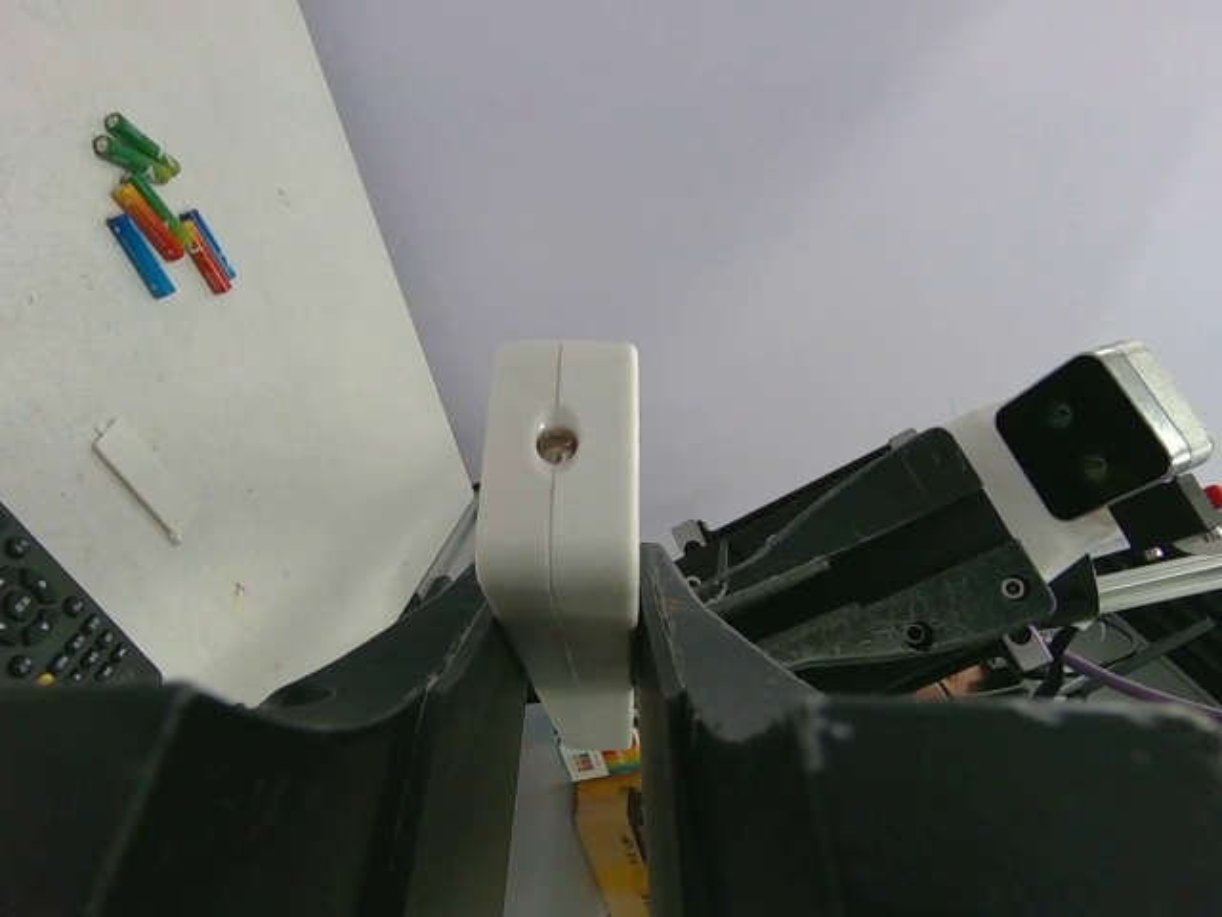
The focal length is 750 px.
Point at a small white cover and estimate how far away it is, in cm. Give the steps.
Pixel: (146, 480)
Opposite edges: (103, 427), (187, 526)
Size in the image = √((187 − 103)² + (526 − 427)²) = 130 px
Physical size ≈ 6.1 cm
Distance = focal length × physical size ÷ size in the image = 750 × 6.1 ÷ 130 = 35.2 cm
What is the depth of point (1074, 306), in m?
0.777
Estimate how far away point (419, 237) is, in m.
0.776
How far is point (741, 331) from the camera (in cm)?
79.6
